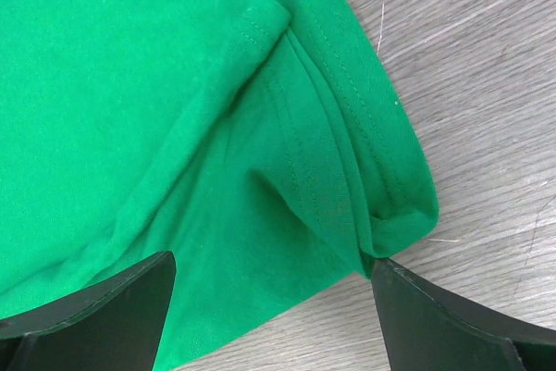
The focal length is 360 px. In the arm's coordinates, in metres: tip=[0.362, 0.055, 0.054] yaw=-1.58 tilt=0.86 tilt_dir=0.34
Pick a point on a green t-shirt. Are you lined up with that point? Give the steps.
Green t-shirt: pixel (232, 134)
Spot straight below the gripper: (292, 254)
Error right in the image ≈ -0.032 m
Error up in the image ≈ 0.058 m
Image right, in the arm's axes = (cos(yaw), sin(yaw)) = (cos(-1.58), sin(-1.58)) = (-0.009, -1.000)
Image up, in the arm's axes = (-sin(yaw), cos(yaw)) = (1.000, -0.009)
Move = error right × image right + error up × image up = -0.032 × (-0.009, -1.000) + 0.058 × (1.000, -0.009) = (0.058, 0.031) m
Goal = tip + move = (0.362, 0.055) + (0.058, 0.031) = (0.420, 0.086) m
Distance to move = √(0.058² + 0.031²) = 0.066 m
Lined up (within 0.02 m)? 0.066 ≥ 0.02, so no
